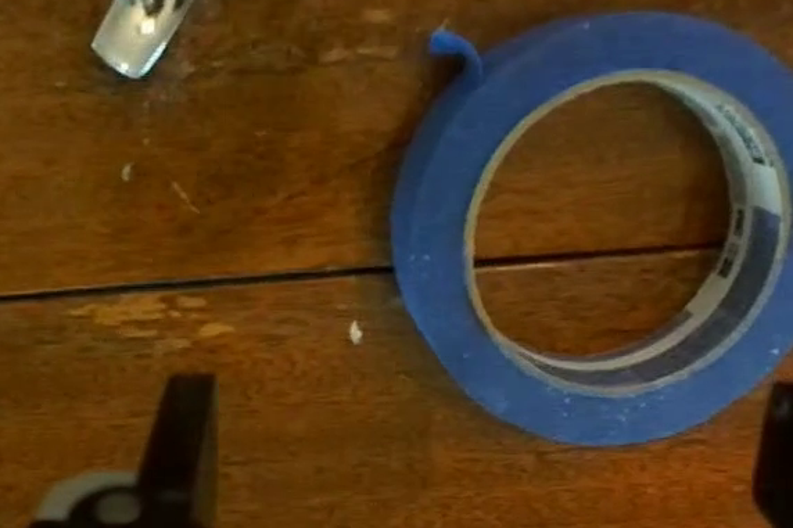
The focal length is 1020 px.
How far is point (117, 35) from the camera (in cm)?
24.2
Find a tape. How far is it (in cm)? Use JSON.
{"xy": [627, 395], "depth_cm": 25.9}
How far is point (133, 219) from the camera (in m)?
0.261
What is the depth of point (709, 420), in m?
0.291
